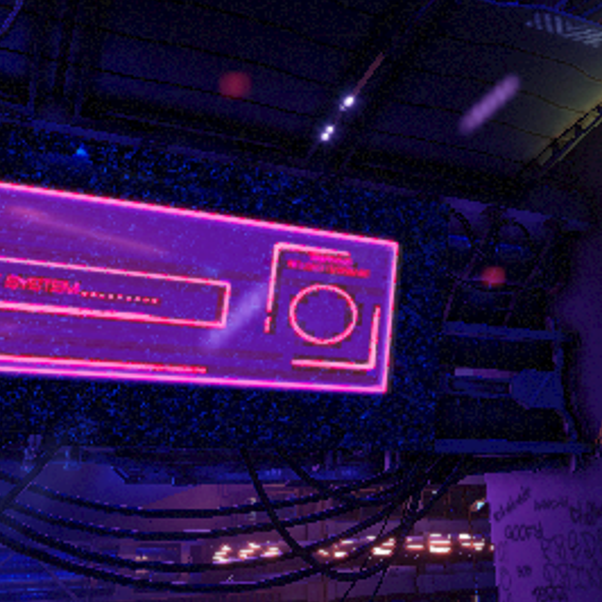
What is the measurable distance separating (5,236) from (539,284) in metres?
10.3

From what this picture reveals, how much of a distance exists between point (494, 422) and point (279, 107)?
728cm

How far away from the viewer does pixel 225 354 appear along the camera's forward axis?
38.1ft

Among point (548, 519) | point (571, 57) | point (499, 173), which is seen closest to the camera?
point (571, 57)

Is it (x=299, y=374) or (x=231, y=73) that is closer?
(x=231, y=73)

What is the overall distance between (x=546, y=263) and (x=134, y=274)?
8.17 meters

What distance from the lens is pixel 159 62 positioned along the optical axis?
34.3 feet

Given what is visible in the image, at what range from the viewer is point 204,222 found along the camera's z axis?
1152cm

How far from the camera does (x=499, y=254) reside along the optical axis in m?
14.6

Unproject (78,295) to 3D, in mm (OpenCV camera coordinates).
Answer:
(-3141, -177, 10937)

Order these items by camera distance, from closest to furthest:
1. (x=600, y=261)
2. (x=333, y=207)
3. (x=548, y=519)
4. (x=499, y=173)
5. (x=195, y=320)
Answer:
1. (x=195, y=320)
2. (x=333, y=207)
3. (x=499, y=173)
4. (x=600, y=261)
5. (x=548, y=519)

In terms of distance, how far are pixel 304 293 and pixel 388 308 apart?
1.55 m

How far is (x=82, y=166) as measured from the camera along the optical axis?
1093 centimetres

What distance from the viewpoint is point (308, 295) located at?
1208 centimetres

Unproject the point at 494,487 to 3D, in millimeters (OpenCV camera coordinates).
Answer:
(4567, 4213, 17237)

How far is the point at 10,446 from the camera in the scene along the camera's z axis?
11693 millimetres

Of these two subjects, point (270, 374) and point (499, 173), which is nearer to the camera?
point (270, 374)

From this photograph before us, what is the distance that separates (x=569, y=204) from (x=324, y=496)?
7407mm

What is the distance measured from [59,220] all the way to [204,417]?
11.8 feet

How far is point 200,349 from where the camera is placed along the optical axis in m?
11.5

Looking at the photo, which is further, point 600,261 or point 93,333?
point 600,261

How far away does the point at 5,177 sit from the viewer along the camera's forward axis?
34.8ft

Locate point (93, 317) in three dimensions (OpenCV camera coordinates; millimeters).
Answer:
(-2926, 147, 11009)
